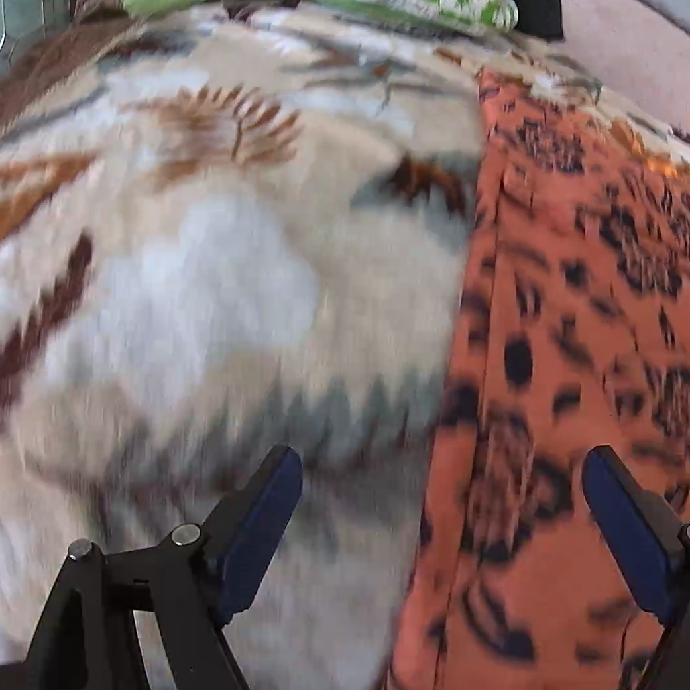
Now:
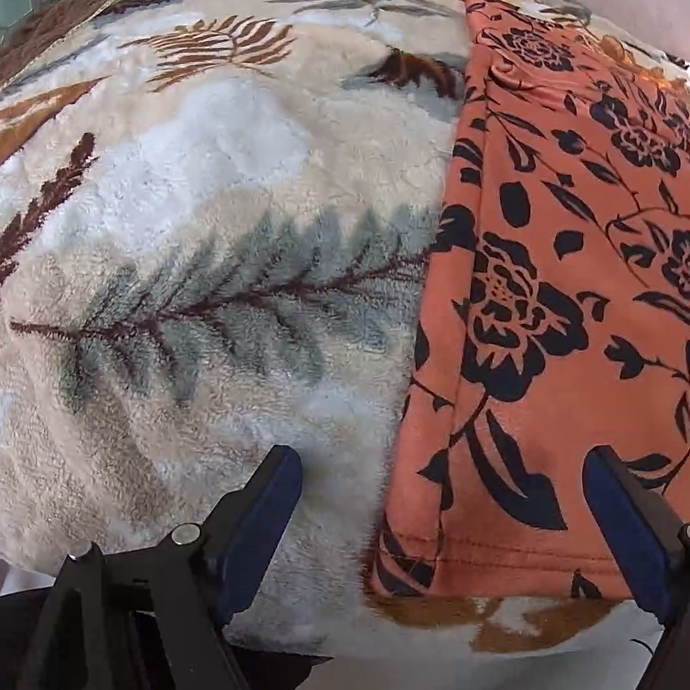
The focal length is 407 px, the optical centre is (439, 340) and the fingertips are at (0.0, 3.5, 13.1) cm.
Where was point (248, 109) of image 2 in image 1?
[252, 239]
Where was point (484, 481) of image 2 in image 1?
[473, 635]
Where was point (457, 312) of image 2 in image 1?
[458, 496]
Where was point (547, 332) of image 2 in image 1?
[537, 504]
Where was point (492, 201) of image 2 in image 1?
[497, 361]
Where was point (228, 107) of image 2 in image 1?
[231, 235]
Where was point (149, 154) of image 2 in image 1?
[150, 283]
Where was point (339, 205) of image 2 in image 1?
[348, 374]
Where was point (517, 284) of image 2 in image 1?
[514, 457]
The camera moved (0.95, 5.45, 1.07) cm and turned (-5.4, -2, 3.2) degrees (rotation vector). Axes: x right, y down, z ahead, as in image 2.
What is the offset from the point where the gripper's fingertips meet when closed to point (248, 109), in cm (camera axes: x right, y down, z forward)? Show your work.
Match in image 1: (252, 239)
Lens distortion: too large to triangulate
Estimated depth ≈ 15.7 cm
Right of the camera ≈ -9.2 cm
Down from the camera ≈ -11.1 cm
From the fingertips = (right, down, depth) - fingertips = (-9.2, -11.1, 15.7) - (0.0, 3.5, 13.1) = (-9.2, -14.6, 2.6) cm
If I closed now, would that point be between the fingertips? no
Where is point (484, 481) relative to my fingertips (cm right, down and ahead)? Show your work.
Match in image 1: (473, 635)
Lens distortion: too large to triangulate
Estimated depth ≈ 12.7 cm
Right of the camera ≈ 1.5 cm
Down from the camera ≈ 4.6 cm
From the fingertips = (right, down, depth) - fingertips = (1.5, 4.6, 12.7) - (0.0, 3.5, 13.1) = (1.5, 1.1, -0.4) cm
If I closed now, would that point be between the fingertips? yes
